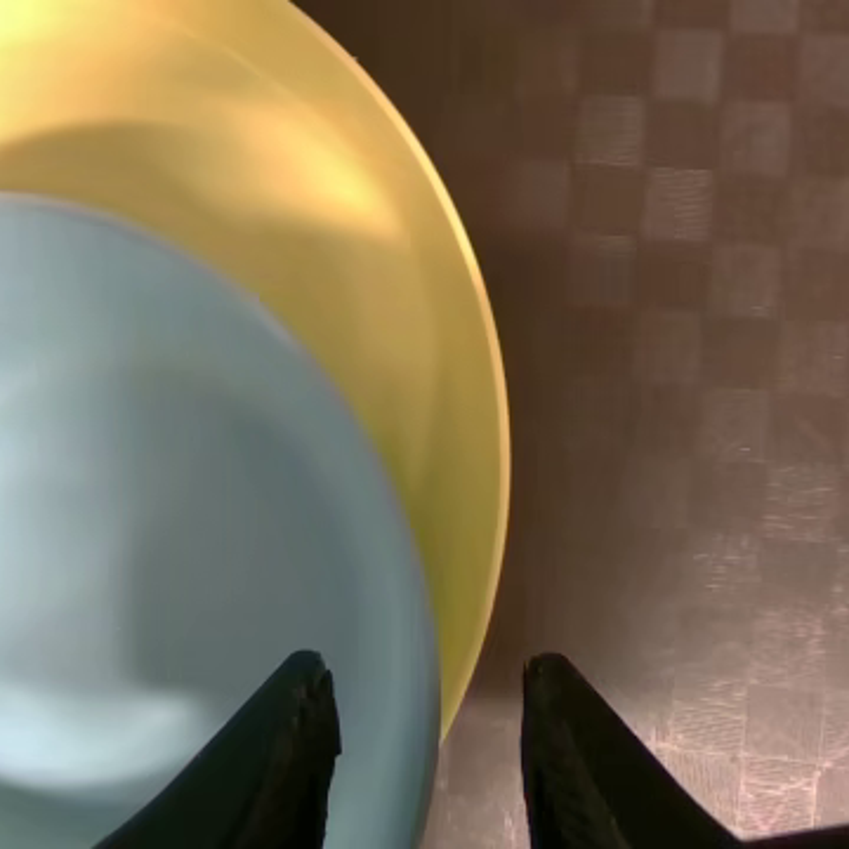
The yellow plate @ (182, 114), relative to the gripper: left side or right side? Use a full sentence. The side of the gripper that the yellow plate @ (182, 114) is on is the left.
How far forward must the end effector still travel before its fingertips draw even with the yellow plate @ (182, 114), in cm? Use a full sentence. The approach-axis offset between the TCP and the yellow plate @ (182, 114) is 6.6 centimeters.
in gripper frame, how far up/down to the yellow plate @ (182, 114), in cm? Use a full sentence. The TCP, moving up or down in the gripper's own frame to center on the yellow plate @ (182, 114), needs to go 6.3 centimeters up.
